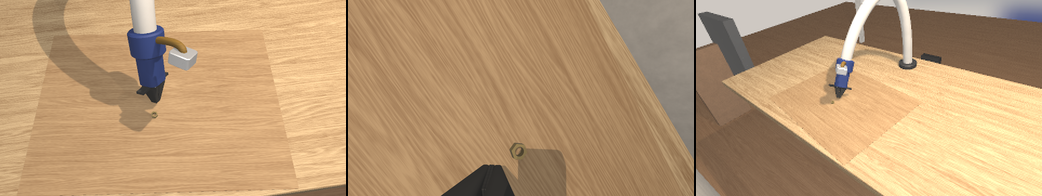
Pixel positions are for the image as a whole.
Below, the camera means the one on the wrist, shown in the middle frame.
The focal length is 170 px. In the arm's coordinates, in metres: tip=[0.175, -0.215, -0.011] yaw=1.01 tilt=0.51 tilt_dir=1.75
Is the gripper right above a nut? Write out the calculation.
Nut: at (522, 152)
Going straight down, the gripper lands at: (489, 167)
Gap right in the image ~ 0.029 m
Gap up in the image ~ 0.011 m
Image right, in the arm's axes = (cos(yaw), sin(yaw)) = (cos(1.01), sin(1.01)) = (0.532, 0.847)
Image up, in the arm's axes = (-sin(yaw), cos(yaw)) = (-0.847, 0.532)
Move = gap right * image right + gap up * image up = 0.029 * (0.532, 0.847) + 0.011 * (-0.847, 0.532) = (0.006, 0.030) m
Target = tip + move = (0.175, -0.215) + (0.006, 0.030) = (0.181, -0.185) m
Distance to move = sqrt(0.006**2 + 0.030**2) = 0.031 m
Lined up (within 0.02 m)? 0.031 >= 0.02, so no
